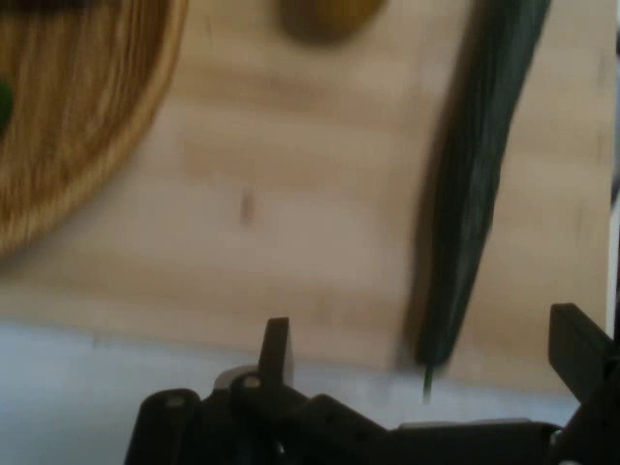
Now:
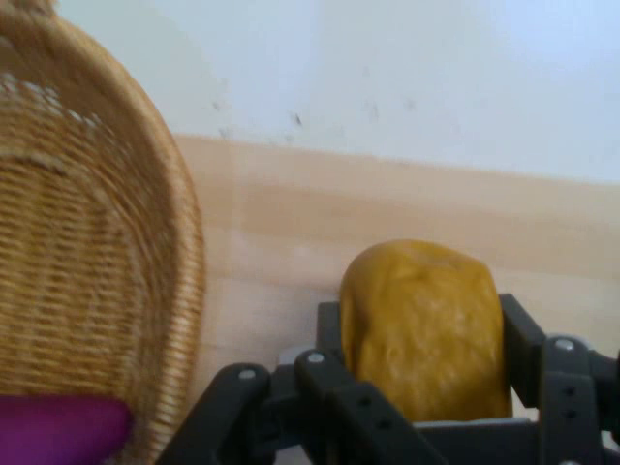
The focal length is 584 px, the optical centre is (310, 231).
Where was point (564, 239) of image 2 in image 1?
out of view
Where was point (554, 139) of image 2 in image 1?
out of view
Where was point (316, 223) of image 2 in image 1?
out of view
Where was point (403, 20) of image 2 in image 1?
out of view
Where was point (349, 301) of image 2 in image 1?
out of view
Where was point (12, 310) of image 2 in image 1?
out of view
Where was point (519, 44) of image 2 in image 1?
out of view
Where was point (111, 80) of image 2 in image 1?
out of view
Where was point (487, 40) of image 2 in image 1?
out of view
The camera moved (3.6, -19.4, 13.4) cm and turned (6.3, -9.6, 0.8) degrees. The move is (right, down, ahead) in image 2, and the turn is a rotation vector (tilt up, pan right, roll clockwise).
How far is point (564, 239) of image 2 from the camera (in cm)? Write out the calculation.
Same point in image 1: out of view, so can't triangulate
Depth ≈ 27.5 cm
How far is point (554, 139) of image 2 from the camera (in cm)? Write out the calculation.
Same point in image 1: out of view, so can't triangulate
Depth ≈ 28.9 cm
